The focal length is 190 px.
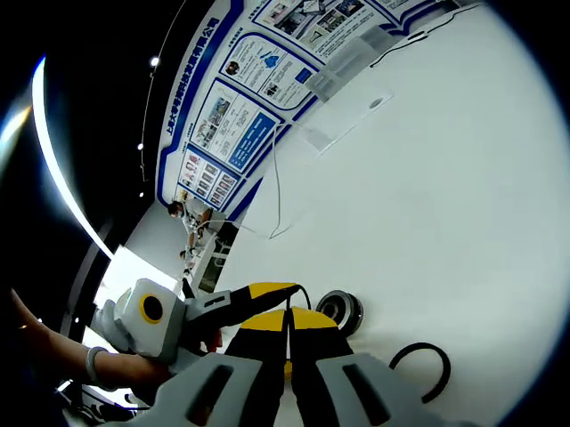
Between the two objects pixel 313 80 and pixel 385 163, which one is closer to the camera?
pixel 385 163

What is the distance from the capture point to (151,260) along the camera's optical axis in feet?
11.520

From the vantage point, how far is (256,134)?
2.263 metres

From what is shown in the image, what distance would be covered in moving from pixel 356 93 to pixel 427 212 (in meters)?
0.559

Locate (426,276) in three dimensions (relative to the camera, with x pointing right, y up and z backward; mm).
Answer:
(101, -41, -107)

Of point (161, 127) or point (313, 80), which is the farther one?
point (161, 127)

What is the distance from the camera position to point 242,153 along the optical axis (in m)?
2.528

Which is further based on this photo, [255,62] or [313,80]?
[255,62]

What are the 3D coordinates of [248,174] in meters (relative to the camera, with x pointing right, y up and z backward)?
(-0.627, 0.705, -2.824)

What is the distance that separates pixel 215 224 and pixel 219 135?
4.093 ft

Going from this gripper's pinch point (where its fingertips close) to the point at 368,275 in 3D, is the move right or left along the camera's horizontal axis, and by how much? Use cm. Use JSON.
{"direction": "right", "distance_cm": 6.9}

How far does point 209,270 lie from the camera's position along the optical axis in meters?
2.028

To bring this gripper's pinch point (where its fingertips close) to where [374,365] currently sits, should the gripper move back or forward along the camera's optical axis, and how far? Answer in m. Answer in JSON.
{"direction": "back", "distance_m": 0.079}

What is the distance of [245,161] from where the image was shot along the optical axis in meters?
2.627

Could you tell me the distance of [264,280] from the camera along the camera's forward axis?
1.082ft

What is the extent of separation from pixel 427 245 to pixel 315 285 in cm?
13.4

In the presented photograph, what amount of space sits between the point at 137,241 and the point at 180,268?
1.303 metres

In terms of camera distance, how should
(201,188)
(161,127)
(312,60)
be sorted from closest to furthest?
(312,60) → (161,127) → (201,188)

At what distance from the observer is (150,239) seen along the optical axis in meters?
3.627

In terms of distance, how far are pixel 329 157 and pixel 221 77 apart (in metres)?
2.188

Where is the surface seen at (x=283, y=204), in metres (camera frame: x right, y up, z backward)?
(-0.012, 0.041, -0.484)

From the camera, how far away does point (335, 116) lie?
1.766ft

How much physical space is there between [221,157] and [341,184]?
2.750 meters

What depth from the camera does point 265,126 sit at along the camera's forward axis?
2147 millimetres

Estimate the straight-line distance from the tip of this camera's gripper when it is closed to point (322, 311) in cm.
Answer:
4.0

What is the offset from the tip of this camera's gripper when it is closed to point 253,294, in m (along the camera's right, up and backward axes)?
(-0.034, -0.002, -0.025)

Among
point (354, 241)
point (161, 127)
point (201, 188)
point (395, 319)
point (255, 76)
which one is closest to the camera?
point (395, 319)
